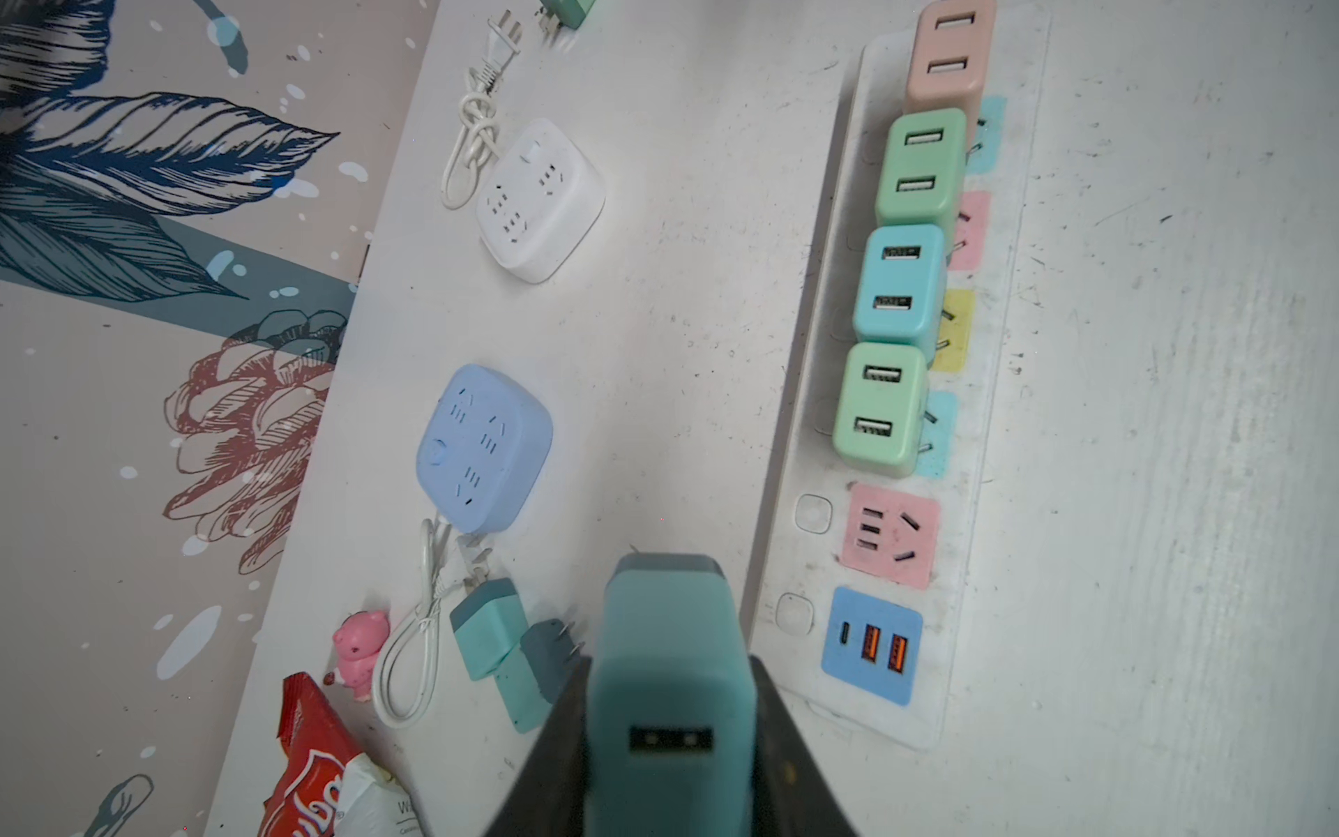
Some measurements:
Determine the 3D coordinates of the power strip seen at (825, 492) in the camera frame, defined as x right, y down, z forward, and express them in millimetres.
(71, 35, 211)
With the camera at the origin and axes x right, y down, z forward, what are the coordinates of the blue cube socket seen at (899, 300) in millimetres?
(84, -36, 170)
Where would the teal plug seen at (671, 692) be in the camera's coordinate system (x right, y down, z forward)? Give x, y, z in millimetres.
(1, 39, 68)
